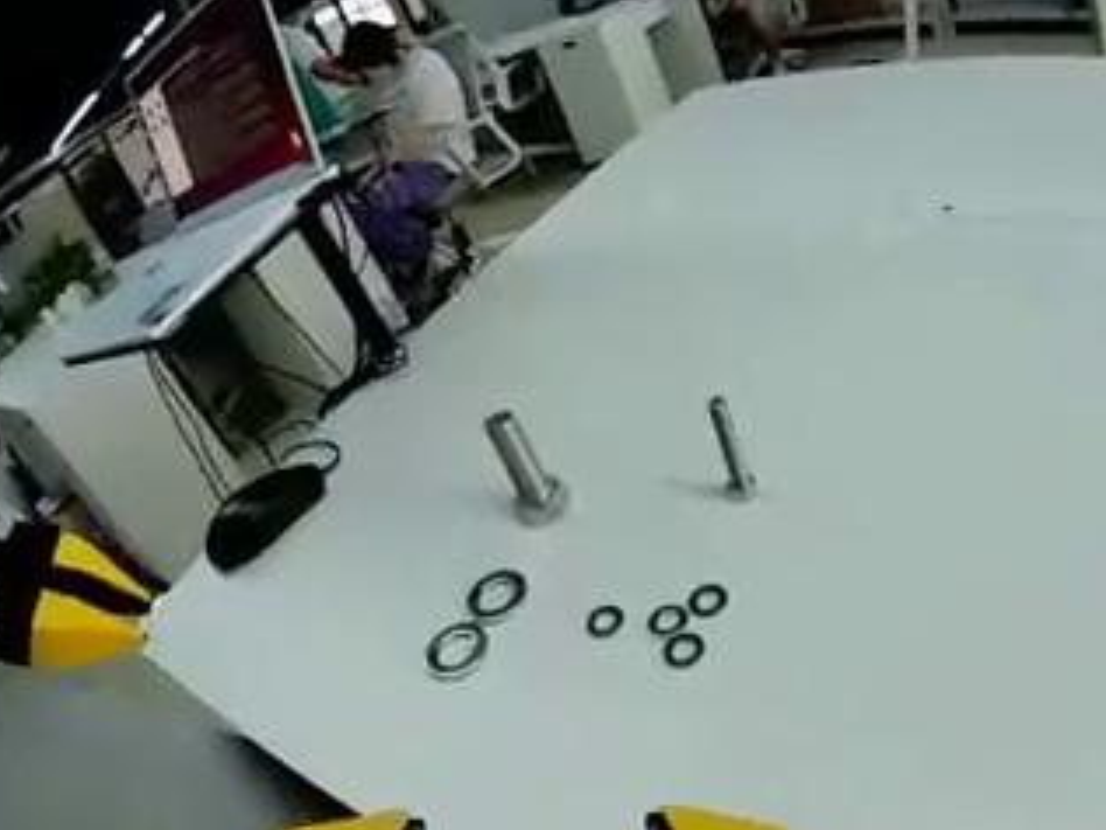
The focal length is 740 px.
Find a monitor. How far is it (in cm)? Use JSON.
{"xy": [215, 92], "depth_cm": 71.0}
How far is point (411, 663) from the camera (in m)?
0.385
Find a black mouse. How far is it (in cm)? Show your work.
Pixel: (278, 499)
Edges: (208, 558), (309, 466)
Span in pixels = √((309 - 208)² + (558 - 466)²) = 137 px
True span ≈ 11.0 cm
Depth = focal length · true span / span in pixels = 740 · 11.0 / 137 = 59.4 cm
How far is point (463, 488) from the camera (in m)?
0.487
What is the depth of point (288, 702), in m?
0.398
